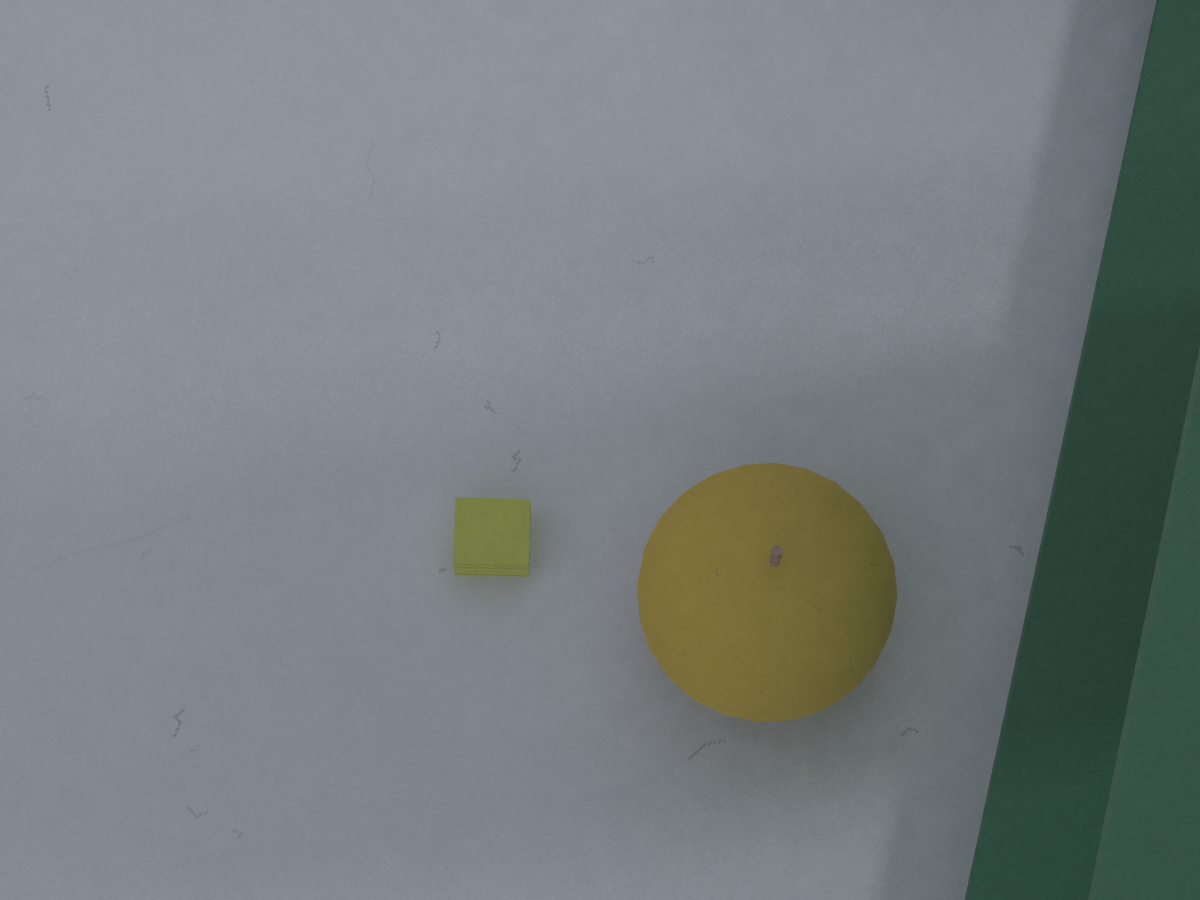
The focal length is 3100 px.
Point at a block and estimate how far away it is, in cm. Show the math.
Pixel: (492, 537)
Edge pixels: (491, 575), (492, 498)
Size in pixels = √((492 - 491)² + (575 - 498)²) = 77 px
Physical size ≈ 1.9 cm
Distance = focal length · physical size / size in pixels = 3100 · 1.9 / 77 = 76.5 cm
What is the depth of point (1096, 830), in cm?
74.4
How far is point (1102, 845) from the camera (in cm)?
51.8
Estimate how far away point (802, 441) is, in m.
0.780
